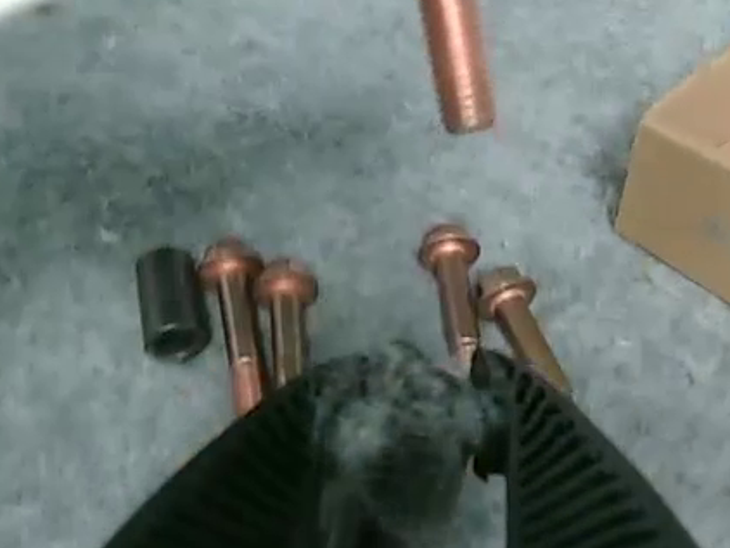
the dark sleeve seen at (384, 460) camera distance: 11 cm.
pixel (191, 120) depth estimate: 33 cm.
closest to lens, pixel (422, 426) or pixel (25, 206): Pixel (422, 426).
